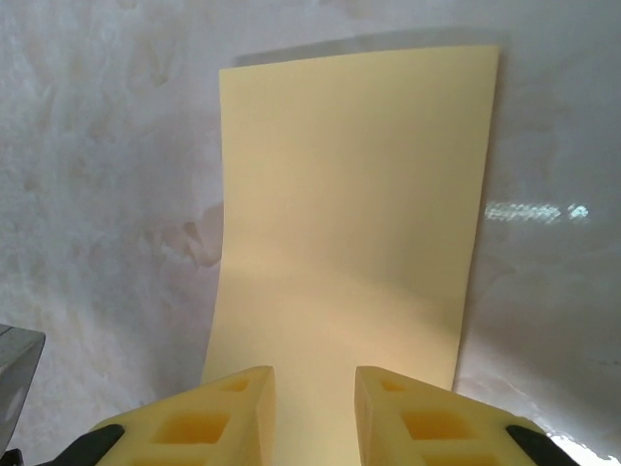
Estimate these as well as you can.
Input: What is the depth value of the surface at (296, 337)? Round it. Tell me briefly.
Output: The camera is 0.14 m from the surface at (296, 337).
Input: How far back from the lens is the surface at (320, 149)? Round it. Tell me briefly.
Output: I'd estimate 0.13 m.
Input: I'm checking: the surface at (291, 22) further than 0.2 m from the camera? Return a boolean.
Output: False
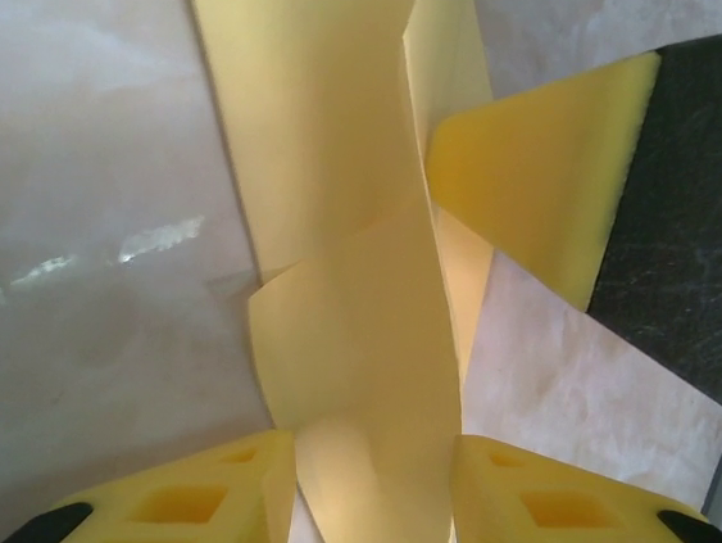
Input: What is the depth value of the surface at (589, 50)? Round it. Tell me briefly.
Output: The camera is 0.20 m from the surface at (589, 50).
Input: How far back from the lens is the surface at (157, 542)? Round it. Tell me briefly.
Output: I'd estimate 0.06 m.
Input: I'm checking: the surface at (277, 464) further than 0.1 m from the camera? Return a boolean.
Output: False
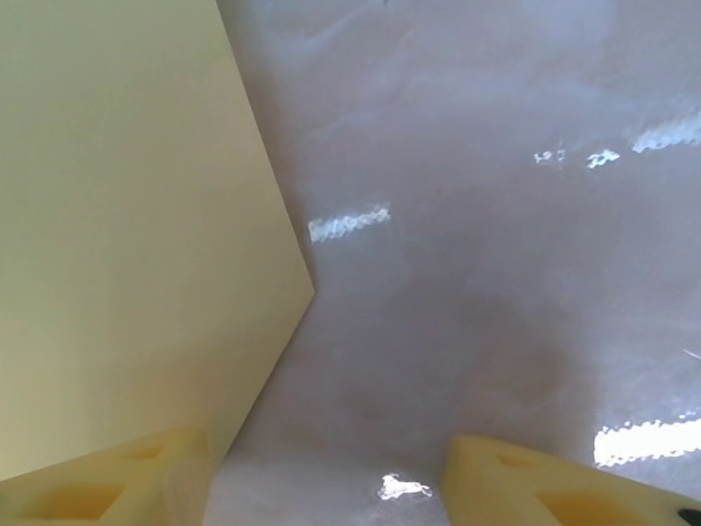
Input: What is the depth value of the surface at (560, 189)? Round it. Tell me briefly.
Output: The camera is 0.08 m from the surface at (560, 189).
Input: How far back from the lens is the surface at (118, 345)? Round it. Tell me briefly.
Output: I'd estimate 0.10 m.
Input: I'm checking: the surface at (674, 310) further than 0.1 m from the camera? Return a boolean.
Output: False
